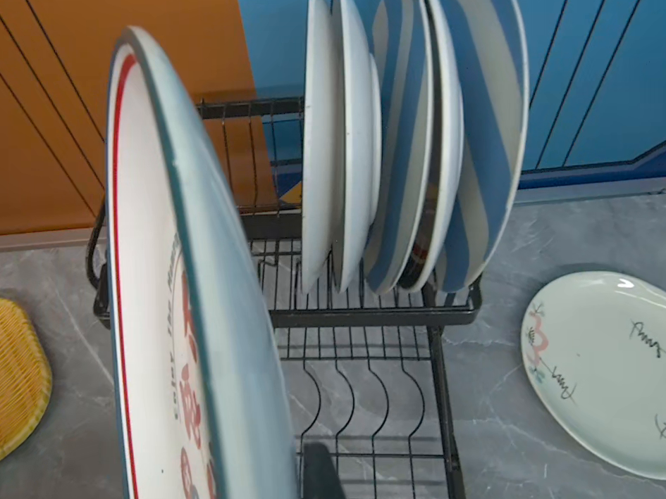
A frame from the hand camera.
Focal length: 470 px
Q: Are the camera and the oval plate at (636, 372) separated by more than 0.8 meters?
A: nope
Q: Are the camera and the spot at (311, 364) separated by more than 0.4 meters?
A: yep
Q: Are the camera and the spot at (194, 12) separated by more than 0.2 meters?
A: yep
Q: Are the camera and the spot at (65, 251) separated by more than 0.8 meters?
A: nope
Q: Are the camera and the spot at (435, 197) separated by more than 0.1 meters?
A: yep
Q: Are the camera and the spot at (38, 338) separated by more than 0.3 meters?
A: yep
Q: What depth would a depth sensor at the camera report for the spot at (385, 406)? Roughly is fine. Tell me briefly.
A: The spot at (385, 406) sits about 0.53 meters away.
